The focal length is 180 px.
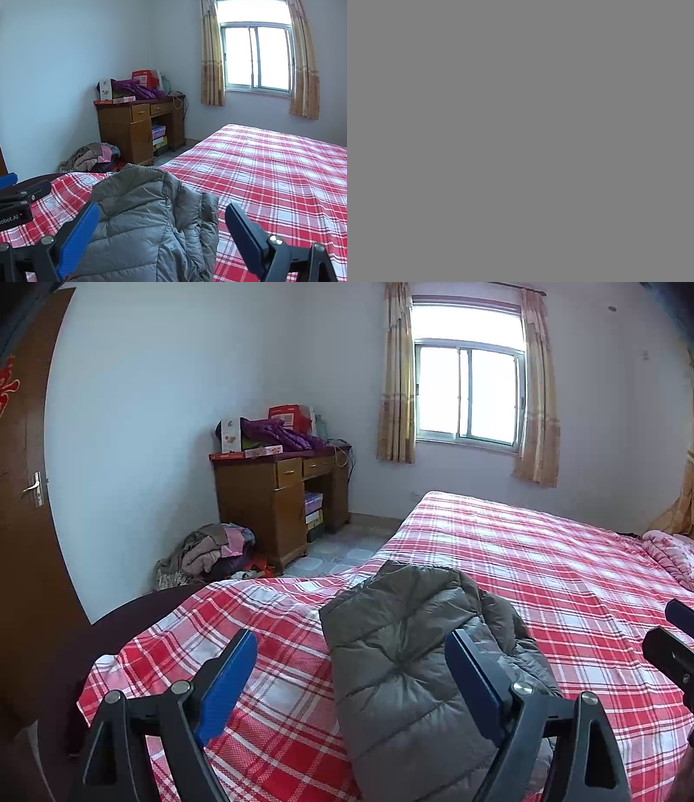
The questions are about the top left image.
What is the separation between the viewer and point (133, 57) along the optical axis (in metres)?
2.273

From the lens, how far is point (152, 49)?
8.402ft

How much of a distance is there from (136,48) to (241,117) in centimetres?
176.8

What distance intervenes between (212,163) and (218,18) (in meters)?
2.185

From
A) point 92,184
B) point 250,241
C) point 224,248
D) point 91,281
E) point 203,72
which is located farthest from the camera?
point 203,72

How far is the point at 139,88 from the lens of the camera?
1.847 m

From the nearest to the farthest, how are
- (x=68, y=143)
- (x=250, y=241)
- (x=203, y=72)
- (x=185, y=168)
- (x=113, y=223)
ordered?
(x=250, y=241), (x=113, y=223), (x=185, y=168), (x=68, y=143), (x=203, y=72)

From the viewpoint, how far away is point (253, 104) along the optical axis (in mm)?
2072

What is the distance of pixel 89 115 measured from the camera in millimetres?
1826

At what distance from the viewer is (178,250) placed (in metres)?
0.216

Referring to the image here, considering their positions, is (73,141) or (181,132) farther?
(181,132)

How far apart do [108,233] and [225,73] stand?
2410 millimetres

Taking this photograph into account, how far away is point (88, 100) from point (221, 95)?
1640 mm

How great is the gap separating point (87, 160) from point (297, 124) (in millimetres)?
2464

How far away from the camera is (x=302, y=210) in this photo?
393 mm

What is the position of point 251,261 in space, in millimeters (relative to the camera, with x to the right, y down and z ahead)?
(44, 63, 71)

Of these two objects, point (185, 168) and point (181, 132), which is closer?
point (185, 168)

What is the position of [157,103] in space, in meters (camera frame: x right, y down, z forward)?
(-0.181, -0.437, 2.007)

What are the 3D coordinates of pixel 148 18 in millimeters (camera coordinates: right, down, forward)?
(-360, -2053, 2371)

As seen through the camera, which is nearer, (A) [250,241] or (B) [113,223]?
(A) [250,241]

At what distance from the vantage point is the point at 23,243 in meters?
0.254

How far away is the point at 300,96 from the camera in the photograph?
163.0 centimetres

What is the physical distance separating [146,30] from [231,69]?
4.774 feet
